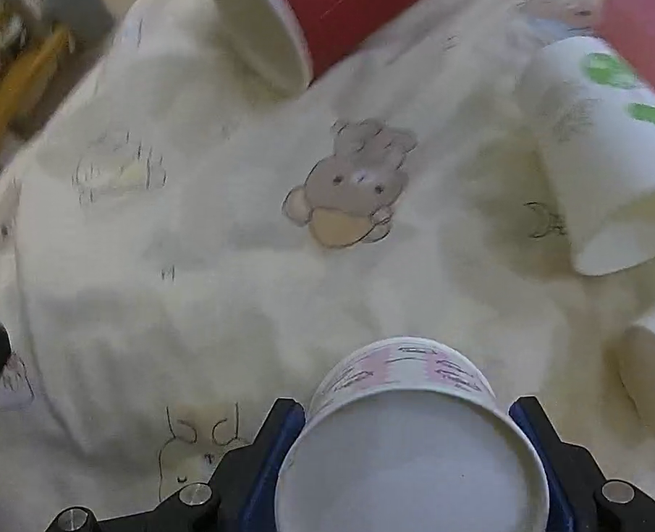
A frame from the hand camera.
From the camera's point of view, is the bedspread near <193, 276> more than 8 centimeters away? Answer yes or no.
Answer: Yes
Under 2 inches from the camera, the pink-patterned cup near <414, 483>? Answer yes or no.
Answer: No
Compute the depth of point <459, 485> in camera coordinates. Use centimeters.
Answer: 7 centimeters
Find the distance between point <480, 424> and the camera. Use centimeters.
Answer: 8 centimeters
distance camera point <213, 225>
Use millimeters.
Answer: 204 millimeters
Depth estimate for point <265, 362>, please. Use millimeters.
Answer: 161 millimeters
